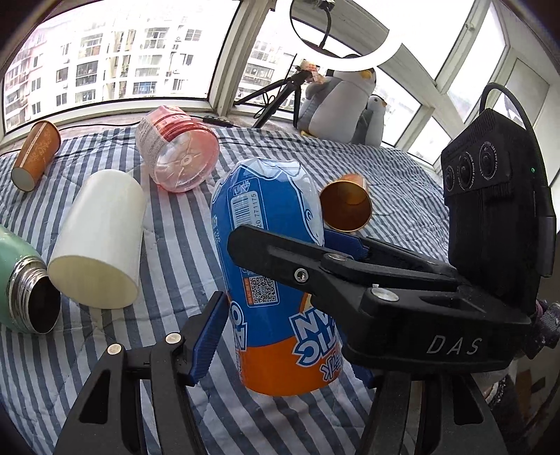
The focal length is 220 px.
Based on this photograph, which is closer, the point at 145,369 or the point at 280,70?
the point at 145,369

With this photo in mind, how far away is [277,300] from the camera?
3.67 inches

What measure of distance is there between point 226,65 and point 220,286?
495 millimetres

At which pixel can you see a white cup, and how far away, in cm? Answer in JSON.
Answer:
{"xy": [98, 238], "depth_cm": 9.7}

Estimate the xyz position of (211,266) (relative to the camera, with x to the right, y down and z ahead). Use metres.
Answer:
(-0.066, 0.026, 0.196)

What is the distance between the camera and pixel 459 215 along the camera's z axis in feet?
0.320

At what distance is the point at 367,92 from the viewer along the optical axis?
0.481m

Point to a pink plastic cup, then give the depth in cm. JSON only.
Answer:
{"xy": [179, 154], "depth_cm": 19.8}

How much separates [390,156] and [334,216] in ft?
1.651

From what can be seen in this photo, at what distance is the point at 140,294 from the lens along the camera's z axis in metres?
0.151

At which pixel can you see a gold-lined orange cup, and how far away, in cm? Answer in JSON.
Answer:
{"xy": [347, 207], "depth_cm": 31.1}

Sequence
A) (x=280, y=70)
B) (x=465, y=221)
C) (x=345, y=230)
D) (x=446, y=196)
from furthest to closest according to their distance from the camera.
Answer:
(x=280, y=70) > (x=345, y=230) > (x=446, y=196) > (x=465, y=221)

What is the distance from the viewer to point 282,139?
0.434m

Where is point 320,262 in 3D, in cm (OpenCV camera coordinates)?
(1.4, 0.9, 7.9)

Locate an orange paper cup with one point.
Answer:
[35, 151]

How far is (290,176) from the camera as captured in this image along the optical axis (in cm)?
10.9

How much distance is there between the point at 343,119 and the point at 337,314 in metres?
0.606

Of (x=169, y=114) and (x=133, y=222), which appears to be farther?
(x=169, y=114)

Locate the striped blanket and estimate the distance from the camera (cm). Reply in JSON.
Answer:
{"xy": [182, 245], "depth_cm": 19.7}

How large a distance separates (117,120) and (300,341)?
528mm

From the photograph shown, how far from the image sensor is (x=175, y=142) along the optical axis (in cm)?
18.3

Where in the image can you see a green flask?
[25,284]

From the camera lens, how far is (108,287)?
109mm
